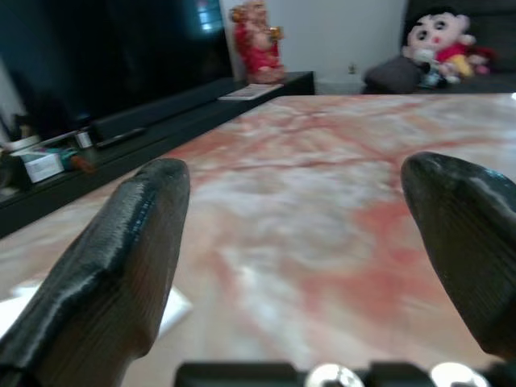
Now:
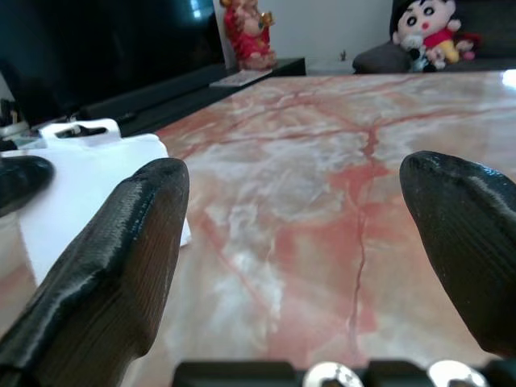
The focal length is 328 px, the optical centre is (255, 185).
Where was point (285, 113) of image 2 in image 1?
[301, 136]
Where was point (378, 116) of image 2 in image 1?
[400, 143]
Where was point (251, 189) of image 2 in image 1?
[269, 226]
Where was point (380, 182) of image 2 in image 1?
[409, 223]
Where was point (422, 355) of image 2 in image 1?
out of view
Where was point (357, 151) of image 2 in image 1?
[380, 184]
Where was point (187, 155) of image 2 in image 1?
[199, 183]
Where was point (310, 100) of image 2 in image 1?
[325, 122]
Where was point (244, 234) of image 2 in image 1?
[263, 282]
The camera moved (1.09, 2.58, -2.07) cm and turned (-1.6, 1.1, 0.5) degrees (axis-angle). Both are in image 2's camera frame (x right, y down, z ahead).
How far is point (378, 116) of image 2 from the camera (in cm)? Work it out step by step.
Same point in image 1: (400, 143)
Lens distortion: small
Without the rotation = (400, 143) rotated by (1.6, -1.1, -0.5) degrees = (393, 133)
Shift in y = 133 − 116 = 17 px
Pixels from centre = 133 − 185 = -52 px
Depth = (focal length × move down − pixels from centre × move ahead) ÷ shift = (328 × 2.58 − (-52) × (-2.07)) ÷ 17 = (846.24 − 107.64) ÷ 17 = 738.6 ÷ 17 = 43.4 cm
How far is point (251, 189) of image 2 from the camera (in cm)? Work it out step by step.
Same point in image 1: (269, 226)
Lens distortion: small
Without the rotation = (269, 226) rotated by (1.6, -1.1, -0.5) degrees = (263, 217)
Shift in y = 217 − 189 = 28 px
Pixels from centre = 217 − 185 = 32 px
Depth = (focal length × move down − pixels from centre × move ahead) ÷ shift = (328 × 2.58 − 32 × (-2.07)) ÷ 28 = (846.24 − (-66.24)) ÷ 28 = 912.48 ÷ 28 = 32.6 cm
